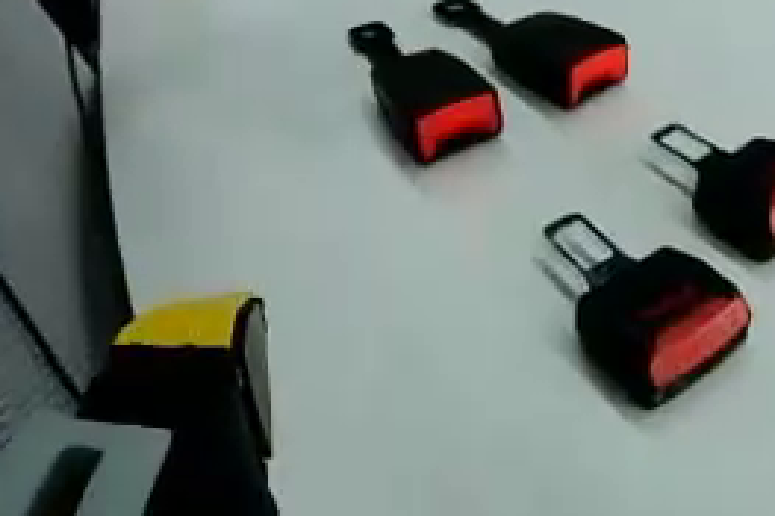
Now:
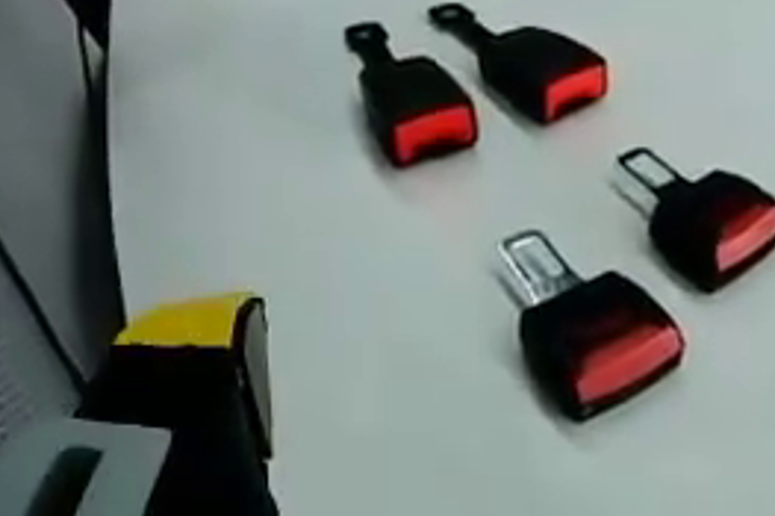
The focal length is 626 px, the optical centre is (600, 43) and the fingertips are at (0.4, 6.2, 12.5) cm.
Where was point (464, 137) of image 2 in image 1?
[488, 126]
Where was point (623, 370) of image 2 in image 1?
[694, 347]
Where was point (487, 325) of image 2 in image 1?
[538, 314]
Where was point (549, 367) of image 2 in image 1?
[618, 351]
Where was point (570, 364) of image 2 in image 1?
[646, 345]
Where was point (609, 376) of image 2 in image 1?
[680, 355]
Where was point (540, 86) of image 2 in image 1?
[563, 70]
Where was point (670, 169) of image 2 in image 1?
[706, 142]
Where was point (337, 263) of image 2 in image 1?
[367, 265]
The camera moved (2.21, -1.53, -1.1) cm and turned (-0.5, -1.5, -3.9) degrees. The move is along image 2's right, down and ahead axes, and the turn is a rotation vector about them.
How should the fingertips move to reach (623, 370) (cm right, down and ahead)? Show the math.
Match in image 1: (694, 347)
Lens distortion: noticeable, but triangulation still works here
With the camera's turn undone = (694, 347) rotated by (0.5, 1.5, 3.9) degrees = (690, 348)
Parallax in x = 690 − 623 = 67 px
Pixels from centre = 690 − 600 = 90 px
Depth = (focal length × move right − pixels from centre × move ahead) / parallax = (626 × 2.21 − 90 × (-1.1)) / 67 = (1383.46 − (-99)) / 67 = 1482.46 / 67 = 22.1 cm
Right of the camera ≈ 0.9 cm
Down from the camera ≈ 12.8 cm
Offset = (right, down, depth) − fingertips = (0.9, 12.8, 22.1) − (0.4, 6.2, 12.5) = (0.5, 6.6, 9.6) cm
If I closed now, would that point be between the fingertips? no
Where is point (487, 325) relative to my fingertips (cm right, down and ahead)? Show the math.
Match in image 1: (538, 314)
Lens distortion: too large to triangulate
Depth by eye ≈ 24.7 cm
Right of the camera ≈ -4.9 cm
Down from the camera ≈ 12.2 cm
Offset = (right, down, depth) − fingertips = (-4.9, 12.2, 24.7) − (0.4, 6.2, 12.5) = (-5.3, 6.0, 12.2) cm
If I closed now, would that point be between the fingertips? no
